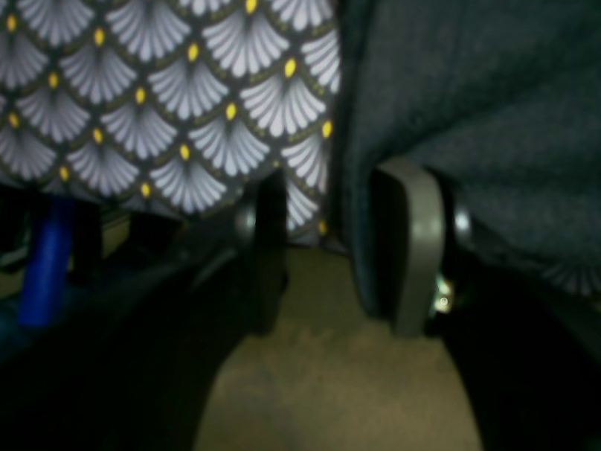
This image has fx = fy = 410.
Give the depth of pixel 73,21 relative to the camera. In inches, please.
6.5
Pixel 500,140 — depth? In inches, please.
5.0
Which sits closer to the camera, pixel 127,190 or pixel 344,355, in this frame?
pixel 127,190
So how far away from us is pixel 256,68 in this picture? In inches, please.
6.0
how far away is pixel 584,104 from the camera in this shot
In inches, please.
4.8
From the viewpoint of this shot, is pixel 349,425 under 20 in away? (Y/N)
N
